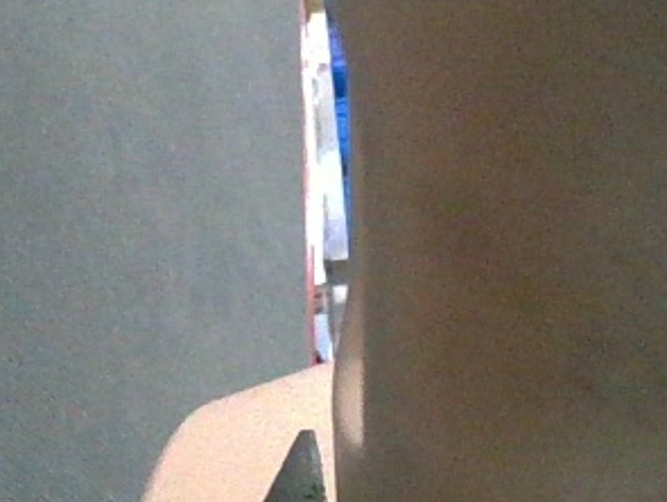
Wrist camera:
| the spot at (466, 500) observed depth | 58mm |
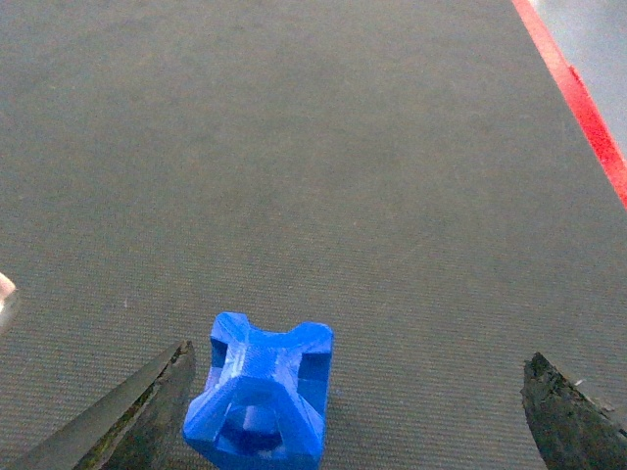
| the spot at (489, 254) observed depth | 278mm |
